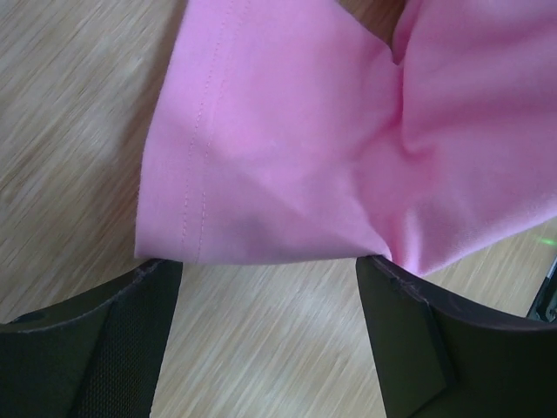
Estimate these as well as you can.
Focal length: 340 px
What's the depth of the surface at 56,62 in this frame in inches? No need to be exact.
The surface at 56,62 sits about 4 inches away.
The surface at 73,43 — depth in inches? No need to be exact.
Around 5 inches.
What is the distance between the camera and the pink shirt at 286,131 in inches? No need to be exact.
Estimated at 6 inches.
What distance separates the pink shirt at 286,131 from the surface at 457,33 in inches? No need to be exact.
Estimated: 4 inches.
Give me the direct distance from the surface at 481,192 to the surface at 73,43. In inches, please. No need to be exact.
approx 7 inches
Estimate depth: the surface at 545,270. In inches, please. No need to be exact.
Maybe 17 inches.
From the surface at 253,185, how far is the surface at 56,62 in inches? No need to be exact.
Somewhere around 3 inches.
